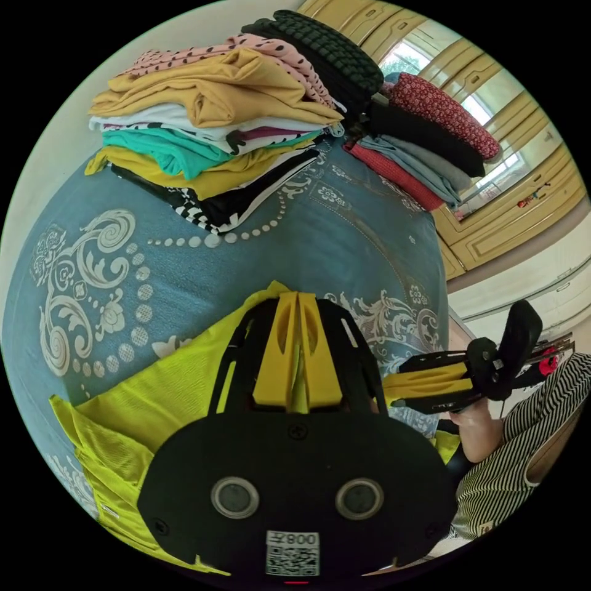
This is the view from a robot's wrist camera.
The surface at (x=178, y=407) appears at a camera distance of 6 inches.
Given the surface at (x=324, y=194) and the surface at (x=265, y=183), the farther one from the lens is the surface at (x=324, y=194).
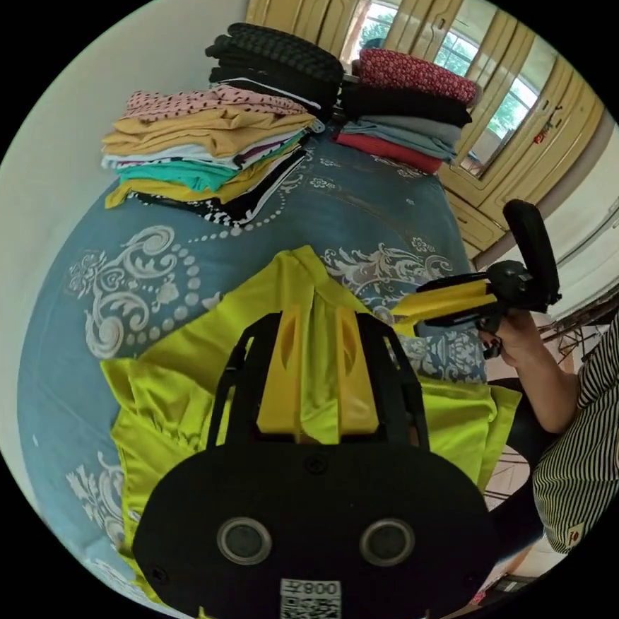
The surface at (x=282, y=287) appears at a camera distance of 13 inches.
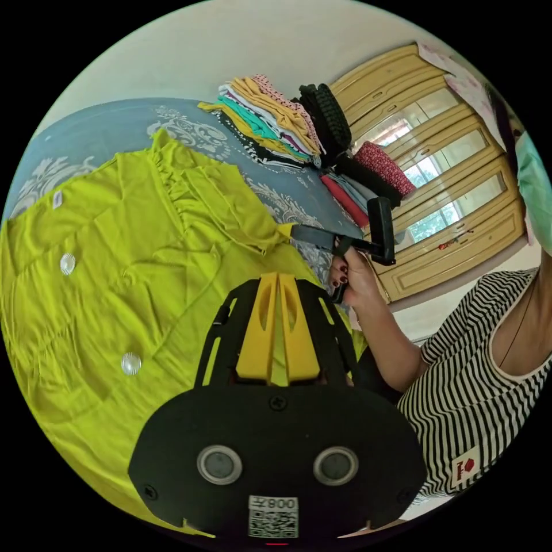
The surface at (x=154, y=232) appears at a camera distance of 8 inches.
